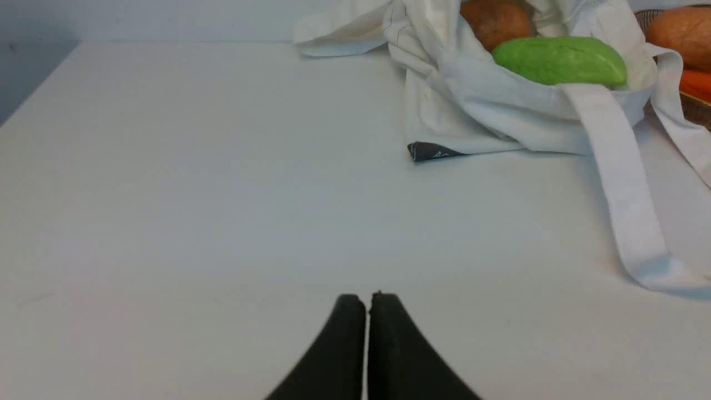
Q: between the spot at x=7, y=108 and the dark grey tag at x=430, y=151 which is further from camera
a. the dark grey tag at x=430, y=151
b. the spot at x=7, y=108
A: b. the spot at x=7, y=108
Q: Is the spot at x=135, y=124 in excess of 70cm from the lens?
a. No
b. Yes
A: a. No
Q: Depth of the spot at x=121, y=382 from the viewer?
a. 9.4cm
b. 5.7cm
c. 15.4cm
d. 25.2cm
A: d. 25.2cm
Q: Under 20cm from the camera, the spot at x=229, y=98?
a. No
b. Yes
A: a. No
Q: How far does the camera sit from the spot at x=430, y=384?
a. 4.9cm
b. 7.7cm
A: b. 7.7cm
